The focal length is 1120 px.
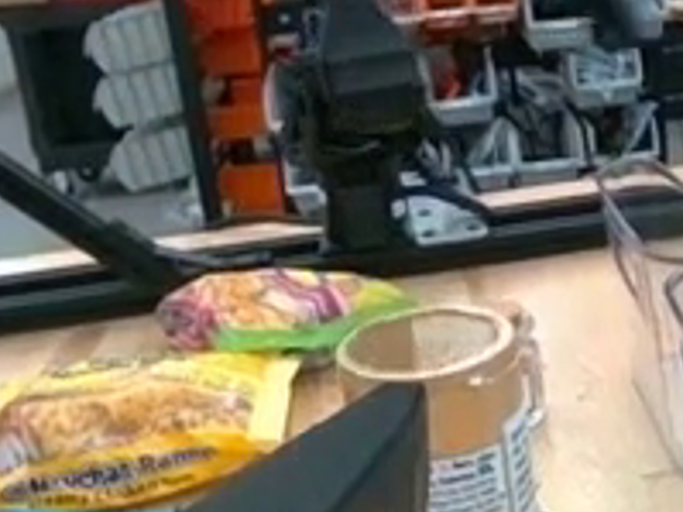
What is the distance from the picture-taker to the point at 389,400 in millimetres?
101

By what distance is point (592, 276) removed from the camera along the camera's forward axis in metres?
0.70

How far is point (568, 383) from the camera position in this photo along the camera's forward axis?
0.56m

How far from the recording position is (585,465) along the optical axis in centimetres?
48.1

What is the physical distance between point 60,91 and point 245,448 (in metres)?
3.53

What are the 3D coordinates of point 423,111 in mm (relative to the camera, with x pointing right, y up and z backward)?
(58, 98, -750)

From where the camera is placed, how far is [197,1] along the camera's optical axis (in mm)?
2696

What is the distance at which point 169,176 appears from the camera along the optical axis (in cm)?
293.5

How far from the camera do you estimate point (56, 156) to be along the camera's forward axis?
153.98 inches

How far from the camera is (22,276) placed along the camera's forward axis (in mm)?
826

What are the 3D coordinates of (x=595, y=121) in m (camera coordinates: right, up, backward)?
(0.551, 0.289, -2.332)

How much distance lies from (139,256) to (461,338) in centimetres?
42.8

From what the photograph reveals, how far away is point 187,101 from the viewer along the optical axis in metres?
2.76

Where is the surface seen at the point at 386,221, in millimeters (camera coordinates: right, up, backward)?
(34, 24, -765)
